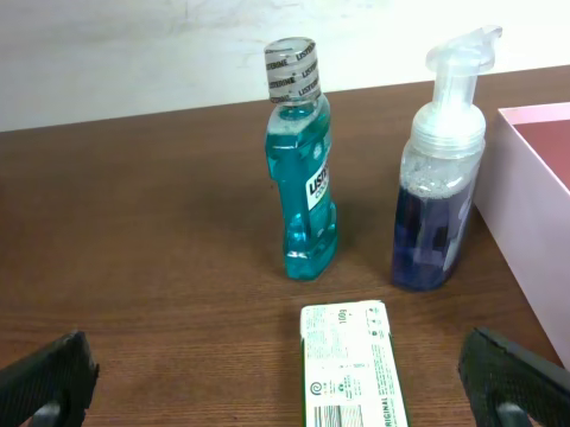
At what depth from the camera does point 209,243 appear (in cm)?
36.2

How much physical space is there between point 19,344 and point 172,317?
122 millimetres

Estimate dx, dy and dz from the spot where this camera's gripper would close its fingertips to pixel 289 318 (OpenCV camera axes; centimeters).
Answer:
(0.5, 4.4, 19.2)

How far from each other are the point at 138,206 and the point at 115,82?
260mm

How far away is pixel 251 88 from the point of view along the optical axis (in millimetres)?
579

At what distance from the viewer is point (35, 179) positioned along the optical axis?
1.634 feet

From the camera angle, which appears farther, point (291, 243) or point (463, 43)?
point (291, 243)

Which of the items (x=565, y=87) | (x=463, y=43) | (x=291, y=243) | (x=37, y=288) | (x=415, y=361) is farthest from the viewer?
(x=565, y=87)

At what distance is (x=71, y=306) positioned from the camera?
12.65 inches

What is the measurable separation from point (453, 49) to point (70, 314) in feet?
1.10

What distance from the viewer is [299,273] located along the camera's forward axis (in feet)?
1.01

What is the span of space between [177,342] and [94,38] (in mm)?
461

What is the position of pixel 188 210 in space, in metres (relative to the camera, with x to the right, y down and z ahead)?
(-0.102, -0.003, 0.406)

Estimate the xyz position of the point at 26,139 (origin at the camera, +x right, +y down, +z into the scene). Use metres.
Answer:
(-0.410, -0.118, 0.604)

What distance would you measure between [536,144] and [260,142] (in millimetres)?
304

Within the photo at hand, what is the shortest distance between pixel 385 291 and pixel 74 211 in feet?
1.14

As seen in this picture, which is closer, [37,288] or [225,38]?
[37,288]

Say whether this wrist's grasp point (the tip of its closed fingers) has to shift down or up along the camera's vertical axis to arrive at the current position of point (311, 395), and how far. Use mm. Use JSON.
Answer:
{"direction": "down", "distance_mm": 72}

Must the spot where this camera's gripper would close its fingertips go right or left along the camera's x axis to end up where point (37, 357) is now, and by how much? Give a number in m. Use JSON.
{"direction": "left", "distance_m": 0.048}

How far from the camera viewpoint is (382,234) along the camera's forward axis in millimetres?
344

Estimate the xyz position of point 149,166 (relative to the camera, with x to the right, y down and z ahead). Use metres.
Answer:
(-0.172, -0.059, 0.487)

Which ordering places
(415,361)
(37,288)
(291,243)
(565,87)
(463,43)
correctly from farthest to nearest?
(565,87), (37,288), (291,243), (415,361), (463,43)

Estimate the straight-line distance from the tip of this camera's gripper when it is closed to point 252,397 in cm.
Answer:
17.2

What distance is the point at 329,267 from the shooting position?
321 mm

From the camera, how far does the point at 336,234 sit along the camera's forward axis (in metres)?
0.33

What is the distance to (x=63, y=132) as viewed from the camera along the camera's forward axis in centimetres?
60.6

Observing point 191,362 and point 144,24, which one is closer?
point 191,362
